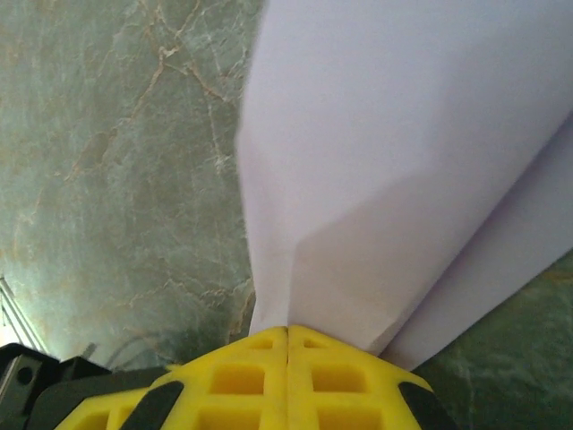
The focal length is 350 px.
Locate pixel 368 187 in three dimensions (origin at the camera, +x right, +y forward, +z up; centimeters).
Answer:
(1.7, 7.4, 0.5)

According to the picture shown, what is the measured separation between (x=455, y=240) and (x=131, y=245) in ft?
0.502

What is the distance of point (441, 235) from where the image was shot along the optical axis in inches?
2.60

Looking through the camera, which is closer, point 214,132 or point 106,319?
point 214,132

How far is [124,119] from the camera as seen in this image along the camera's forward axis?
162 millimetres

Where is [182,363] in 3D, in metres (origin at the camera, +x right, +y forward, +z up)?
(-0.046, 0.149, -0.065)

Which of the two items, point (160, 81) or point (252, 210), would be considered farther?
point (160, 81)

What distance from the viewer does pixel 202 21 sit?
0.114 m

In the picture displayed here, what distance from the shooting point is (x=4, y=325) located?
50.9 centimetres

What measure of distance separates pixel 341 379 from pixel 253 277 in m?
0.045

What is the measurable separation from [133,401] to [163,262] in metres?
0.061

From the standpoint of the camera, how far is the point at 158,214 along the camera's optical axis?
0.488 ft

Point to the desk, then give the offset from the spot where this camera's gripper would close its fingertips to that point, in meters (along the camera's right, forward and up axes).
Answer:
(116, 152), offset (-0.086, 0.078, 0.064)

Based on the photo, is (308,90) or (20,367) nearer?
(308,90)

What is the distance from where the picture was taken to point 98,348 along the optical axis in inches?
8.98

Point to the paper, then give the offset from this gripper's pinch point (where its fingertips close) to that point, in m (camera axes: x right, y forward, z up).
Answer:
(403,152), offset (0.022, -0.025, 0.047)

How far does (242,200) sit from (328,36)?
5.3 cm

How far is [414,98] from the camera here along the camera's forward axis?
2.61 inches

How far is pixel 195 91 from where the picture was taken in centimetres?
12.0
